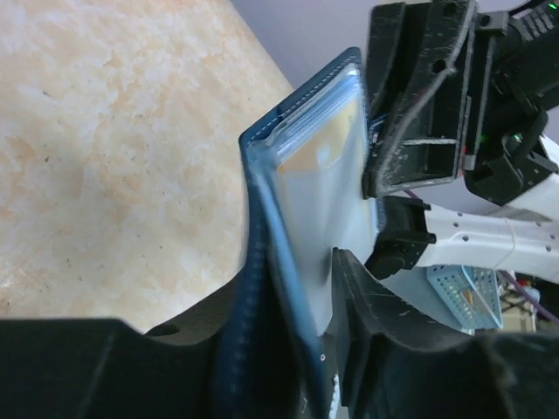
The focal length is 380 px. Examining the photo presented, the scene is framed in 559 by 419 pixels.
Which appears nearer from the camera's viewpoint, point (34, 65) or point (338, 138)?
point (338, 138)

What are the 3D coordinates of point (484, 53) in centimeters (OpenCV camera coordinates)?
(11.9, -9.0, 21.0)

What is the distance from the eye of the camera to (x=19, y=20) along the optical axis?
0.325 meters

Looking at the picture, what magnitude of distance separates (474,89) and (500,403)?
227 mm

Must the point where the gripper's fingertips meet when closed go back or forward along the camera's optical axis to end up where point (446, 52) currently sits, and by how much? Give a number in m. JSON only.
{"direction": "forward", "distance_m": 0.042}

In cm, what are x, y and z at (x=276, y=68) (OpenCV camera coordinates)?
(-0.5, -23.4, 62.7)

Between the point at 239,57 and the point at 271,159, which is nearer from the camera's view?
the point at 271,159

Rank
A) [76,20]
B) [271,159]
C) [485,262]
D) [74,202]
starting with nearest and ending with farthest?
[271,159] < [74,202] < [76,20] < [485,262]

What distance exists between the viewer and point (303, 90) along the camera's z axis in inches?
5.20

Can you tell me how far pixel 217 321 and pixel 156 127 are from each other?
352 mm

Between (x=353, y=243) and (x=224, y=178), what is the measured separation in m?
0.294

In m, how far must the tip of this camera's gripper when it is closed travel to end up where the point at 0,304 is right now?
0.214

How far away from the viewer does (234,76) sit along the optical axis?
1.735 feet

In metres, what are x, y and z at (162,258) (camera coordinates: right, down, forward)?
(-0.104, 0.044, 0.345)

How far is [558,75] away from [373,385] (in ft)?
0.917

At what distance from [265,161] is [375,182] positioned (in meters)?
0.072

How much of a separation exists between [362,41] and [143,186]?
45.0 cm

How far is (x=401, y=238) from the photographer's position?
0.412m

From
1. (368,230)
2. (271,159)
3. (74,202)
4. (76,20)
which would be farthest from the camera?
(76,20)

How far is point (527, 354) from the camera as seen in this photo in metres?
0.031

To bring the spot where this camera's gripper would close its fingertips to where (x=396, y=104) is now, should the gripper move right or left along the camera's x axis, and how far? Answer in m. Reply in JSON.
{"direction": "right", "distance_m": 0.050}

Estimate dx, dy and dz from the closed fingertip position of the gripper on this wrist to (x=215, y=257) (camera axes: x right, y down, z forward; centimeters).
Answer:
(-7.5, 2.9, 24.3)

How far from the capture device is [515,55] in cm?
25.0

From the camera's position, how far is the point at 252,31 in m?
0.635

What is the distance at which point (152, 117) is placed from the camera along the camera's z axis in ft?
1.291

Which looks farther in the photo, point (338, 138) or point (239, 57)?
point (239, 57)

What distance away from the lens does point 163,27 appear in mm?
454
